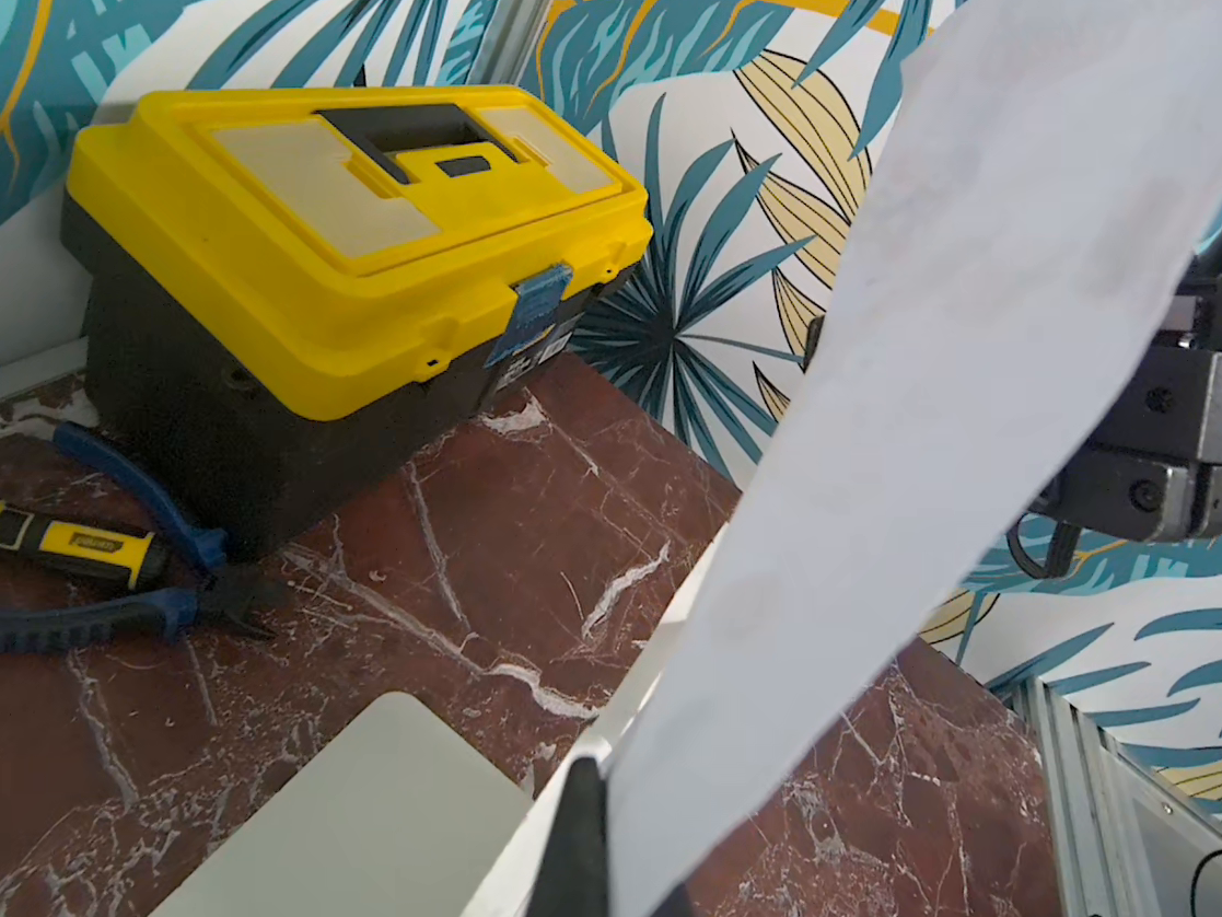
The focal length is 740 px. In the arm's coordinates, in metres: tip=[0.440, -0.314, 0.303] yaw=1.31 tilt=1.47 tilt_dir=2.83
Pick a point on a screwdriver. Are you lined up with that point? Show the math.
Screwdriver: pixel (33, 532)
Where the gripper would land if it went straight down: (605, 782)
Offset right in the image ≈ -0.161 m
Offset up in the image ≈ 0.188 m
Image right, in the arm's axes = (cos(yaw), sin(yaw)) = (cos(1.31), sin(1.31)) = (0.258, 0.966)
Image up, in the arm's axes = (-sin(yaw), cos(yaw)) = (-0.966, 0.258)
Move = offset right × image right + offset up × image up = -0.161 × (0.258, 0.966) + 0.188 × (-0.966, 0.258) = (-0.223, -0.107) m
Goal = tip + move = (0.440, -0.314) + (-0.223, -0.107) = (0.217, -0.421) m
Length of the move = √((-0.223)² + (-0.107)²) = 0.247 m
Lined up (within 0.02 m)? 0.247 ≥ 0.02, so no
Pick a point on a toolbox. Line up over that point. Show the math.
Toolbox: pixel (352, 247)
Where the gripper would land if it went straight down: (605, 782)
Offset right in the image ≈ -0.079 m
Offset up in the image ≈ 0.254 m
Image right, in the arm's axes = (cos(yaw), sin(yaw)) = (cos(1.31), sin(1.31)) = (0.258, 0.966)
Image up, in the arm's axes = (-sin(yaw), cos(yaw)) = (-0.966, 0.258)
Move = offset right × image right + offset up × image up = -0.079 × (0.258, 0.966) + 0.254 × (-0.966, 0.258) = (-0.266, -0.011) m
Goal = tip + move = (0.440, -0.314) + (-0.266, -0.011) = (0.174, -0.325) m
Length of the move = √((-0.266)² + (-0.011)²) = 0.266 m
Lined up before the move (within 0.02 m)? 0.266 ≥ 0.02, so no
